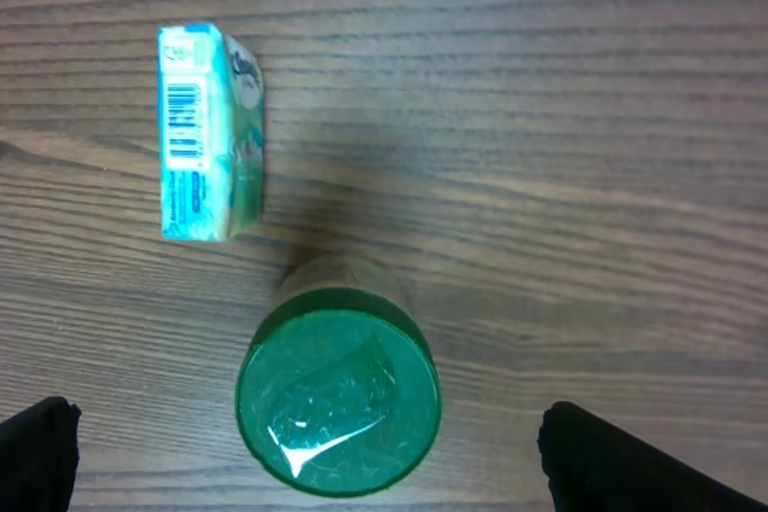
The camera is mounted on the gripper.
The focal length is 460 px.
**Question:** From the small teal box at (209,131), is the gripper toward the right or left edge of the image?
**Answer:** right

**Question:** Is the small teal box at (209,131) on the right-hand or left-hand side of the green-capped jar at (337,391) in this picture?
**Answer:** left

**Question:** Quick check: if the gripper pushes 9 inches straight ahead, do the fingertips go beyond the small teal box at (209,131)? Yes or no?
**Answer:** yes

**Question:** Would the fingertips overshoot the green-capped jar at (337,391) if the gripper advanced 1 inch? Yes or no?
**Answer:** no

